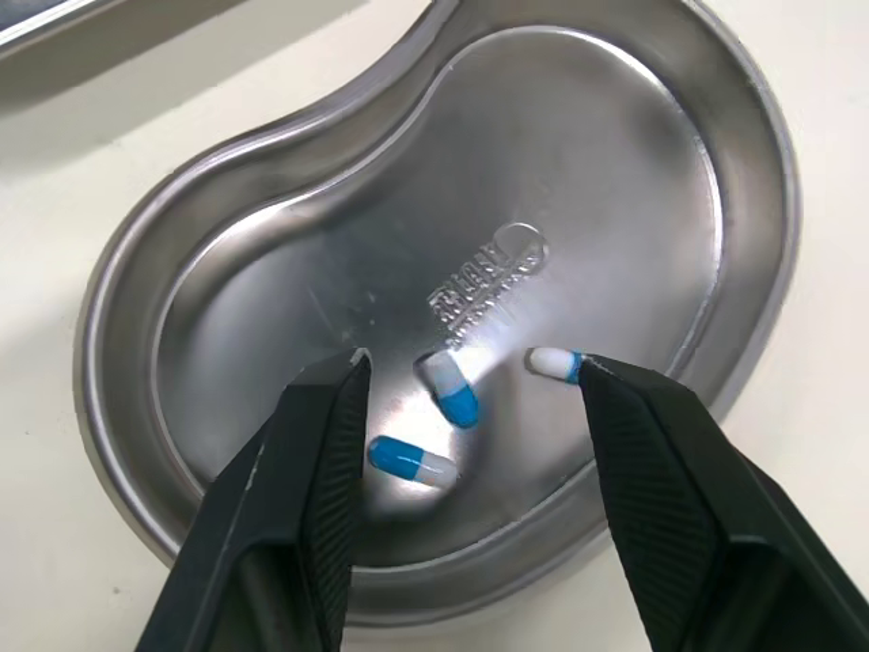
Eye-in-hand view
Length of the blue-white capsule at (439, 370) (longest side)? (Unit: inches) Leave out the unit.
0.8
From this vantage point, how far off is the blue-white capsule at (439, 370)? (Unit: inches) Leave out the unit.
4.9
